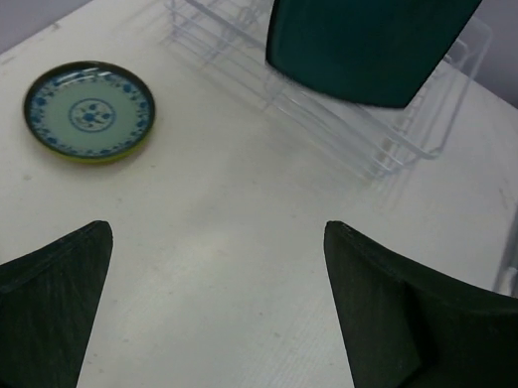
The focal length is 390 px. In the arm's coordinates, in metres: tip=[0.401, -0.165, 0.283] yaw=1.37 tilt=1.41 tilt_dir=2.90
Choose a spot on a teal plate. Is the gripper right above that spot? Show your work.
Teal plate: at (90, 110)
Where the gripper would land: (168, 340)
Offset right in the image ≈ -0.113 m
Offset up in the image ≈ 0.257 m
Image right, in the arm's axes = (cos(yaw), sin(yaw)) = (cos(1.37), sin(1.37)) = (0.199, 0.980)
Image up, in the arm's axes = (-sin(yaw), cos(yaw)) = (-0.980, 0.199)
Move = offset right × image right + offset up × image up = -0.113 × (0.199, 0.980) + 0.257 × (-0.980, 0.199) = (-0.274, -0.060) m
Goal = tip + move = (0.401, -0.165) + (-0.274, -0.060) = (0.127, -0.225) m
Distance to move = √((-0.274)² + (-0.060)²) = 0.280 m
Lined up (within 0.02 m)? 0.280 ≥ 0.02, so no
